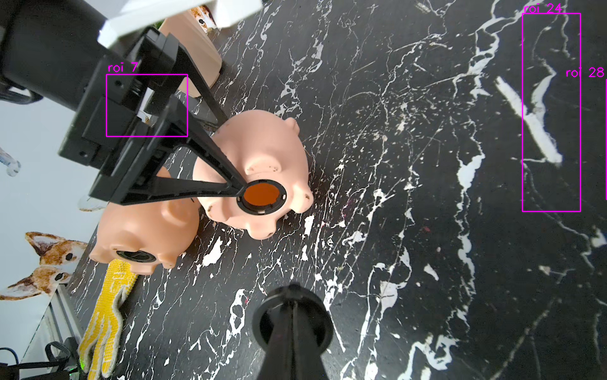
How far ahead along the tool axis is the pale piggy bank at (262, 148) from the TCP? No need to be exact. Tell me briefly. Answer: Around 10 centimetres to go.
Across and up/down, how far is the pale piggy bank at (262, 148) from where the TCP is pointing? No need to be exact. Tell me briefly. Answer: Just 3 centimetres to the left and 4 centimetres up.
